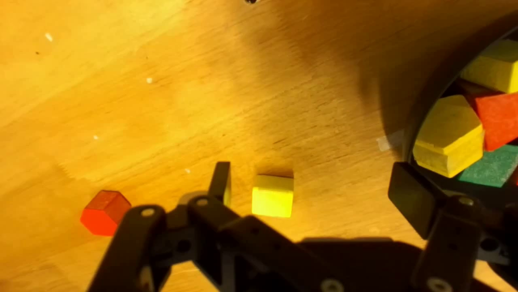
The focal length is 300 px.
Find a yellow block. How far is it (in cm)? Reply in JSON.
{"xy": [448, 147], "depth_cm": 17.4}
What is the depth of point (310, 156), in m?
0.255
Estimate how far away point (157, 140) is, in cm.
26.8
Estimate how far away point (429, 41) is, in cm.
19.9
